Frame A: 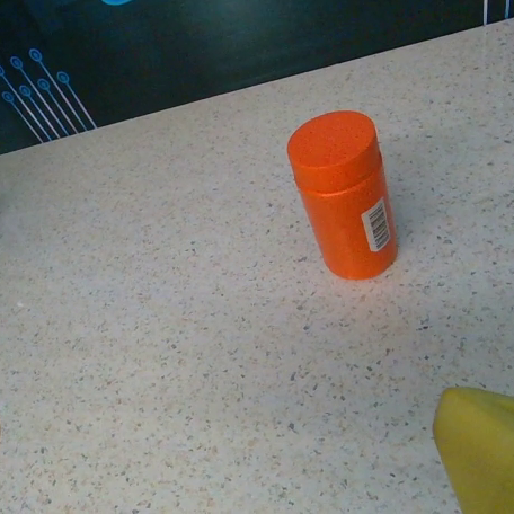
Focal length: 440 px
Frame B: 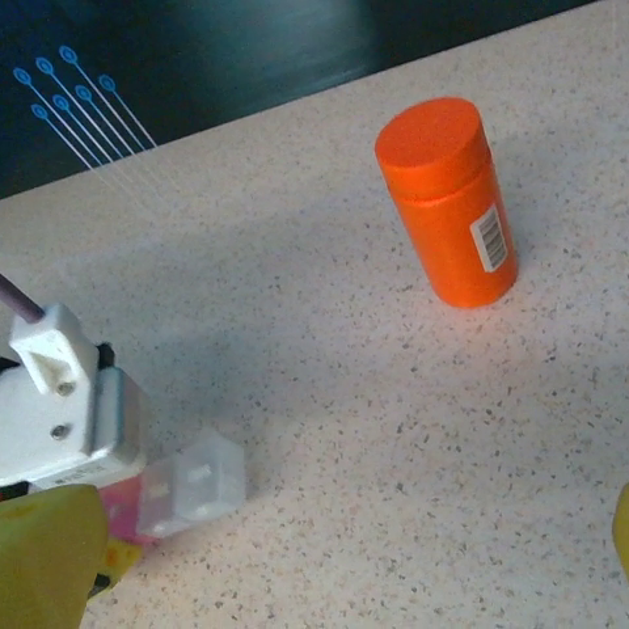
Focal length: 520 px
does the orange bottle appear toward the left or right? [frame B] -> right
